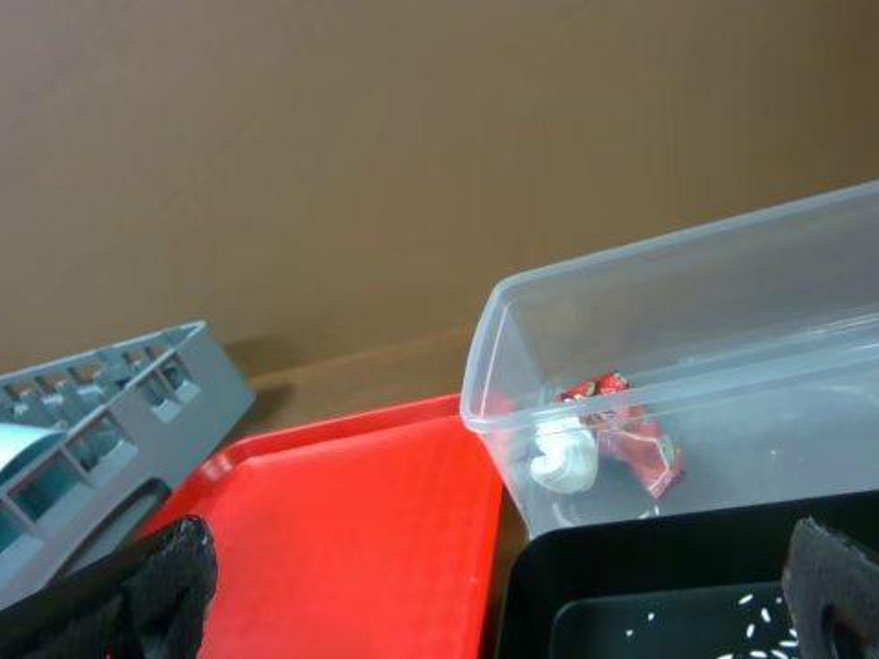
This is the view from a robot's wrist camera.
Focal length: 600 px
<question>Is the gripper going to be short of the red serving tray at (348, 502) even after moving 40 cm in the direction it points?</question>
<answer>No</answer>
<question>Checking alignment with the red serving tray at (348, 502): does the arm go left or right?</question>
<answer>Left</answer>
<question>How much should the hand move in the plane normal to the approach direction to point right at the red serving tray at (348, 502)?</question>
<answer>Left: 11.1 cm, then down: 22.3 cm</answer>
